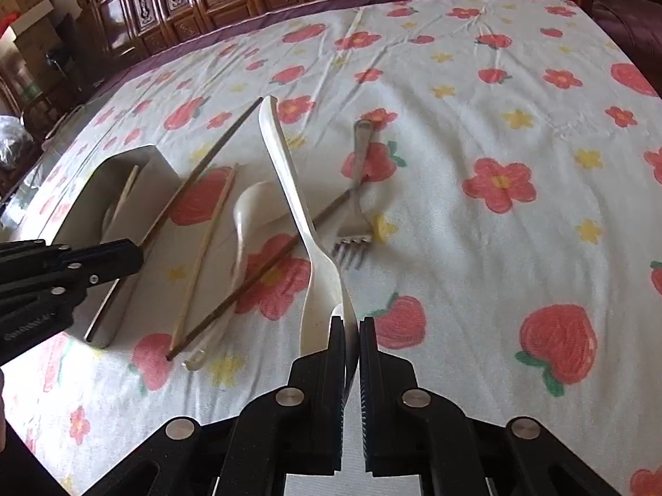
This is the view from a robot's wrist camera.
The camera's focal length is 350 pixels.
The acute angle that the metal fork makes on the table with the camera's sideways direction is 81°.
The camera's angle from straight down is 38°.
